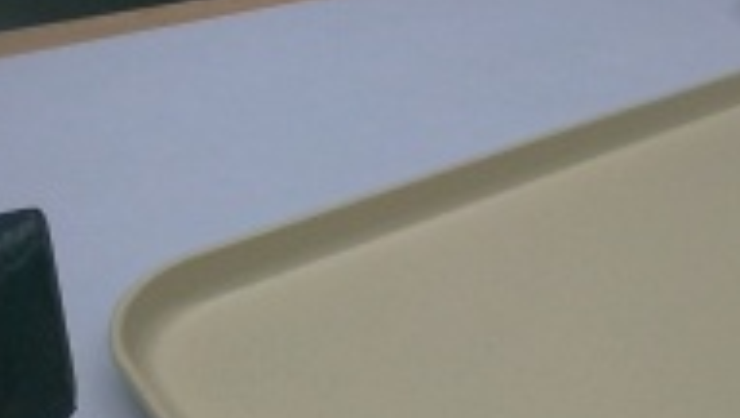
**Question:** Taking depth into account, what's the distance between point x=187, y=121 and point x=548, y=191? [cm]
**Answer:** 15 centimeters

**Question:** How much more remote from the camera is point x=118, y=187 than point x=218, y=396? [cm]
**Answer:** 10 centimeters

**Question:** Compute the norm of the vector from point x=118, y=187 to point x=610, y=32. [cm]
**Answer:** 28 centimeters

